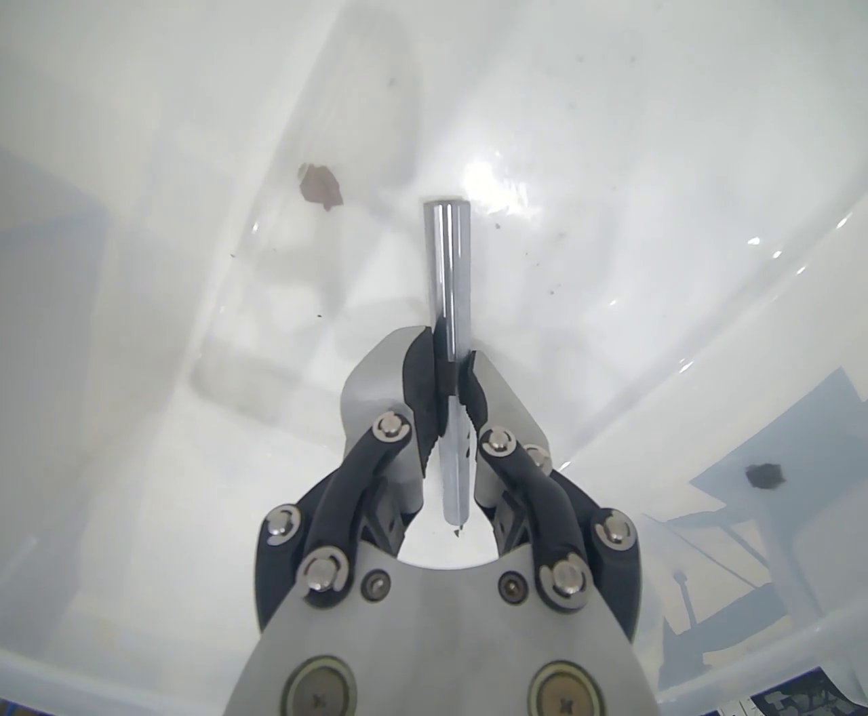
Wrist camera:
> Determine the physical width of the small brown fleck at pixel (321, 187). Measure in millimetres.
about 12mm
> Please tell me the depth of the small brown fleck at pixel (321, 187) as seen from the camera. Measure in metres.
about 0.101m
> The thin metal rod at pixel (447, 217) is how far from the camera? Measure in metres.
about 0.105m
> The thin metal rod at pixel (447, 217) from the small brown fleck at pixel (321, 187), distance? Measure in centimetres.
about 4.1cm
